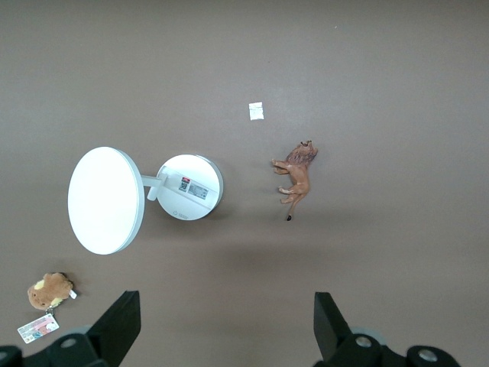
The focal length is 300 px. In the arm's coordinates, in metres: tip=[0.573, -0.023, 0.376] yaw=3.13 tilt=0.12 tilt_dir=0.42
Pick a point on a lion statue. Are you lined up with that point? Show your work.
Lion statue: pixel (296, 164)
Spot straight below the gripper: (263, 191)
Gap right in the picture: about 0.058 m
Gap up in the picture: about 0.049 m
Picture right, in the arm's axes = (cos(yaw), sin(yaw)) = (cos(3.13), sin(3.13)) = (-1.000, 0.012)
Picture up, in the arm's axes = (-sin(yaw), cos(yaw)) = (-0.012, -1.000)
Move = gap right * picture right + gap up * picture up = 0.058 * (-1.000, 0.012) + 0.049 * (-0.012, -1.000) = (-0.059, -0.048) m
Target = tip + move = (0.573, -0.023) + (-0.059, -0.048) = (0.514, -0.071) m
Distance to move = sqrt((-0.059)^2 + (-0.048)^2) = 0.076 m
Lined up (within 0.02 m)? 0.076 >= 0.02, so no
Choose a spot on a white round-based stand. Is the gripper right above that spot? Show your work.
White round-based stand: pixel (105, 191)
Spot straight below the gripper: (263, 191)
Gap right in the picture: about -0.156 m
Gap up in the picture: about 0.039 m
Picture right, in the arm's axes = (cos(yaw), sin(yaw)) = (cos(3.13), sin(3.13)) = (-1.000, 0.012)
Picture up, in the arm's axes = (-sin(yaw), cos(yaw)) = (-0.012, -1.000)
Move = gap right * picture right + gap up * picture up = -0.156 * (-1.000, 0.012) + 0.039 * (-0.012, -1.000) = (0.156, -0.041) m
Target = tip + move = (0.573, -0.023) + (0.156, -0.041) = (0.729, -0.064) m
Distance to move = sqrt(0.156^2 + (-0.041)^2) = 0.161 m
Lined up (within 0.02 m)? 0.161 >= 0.02, so no
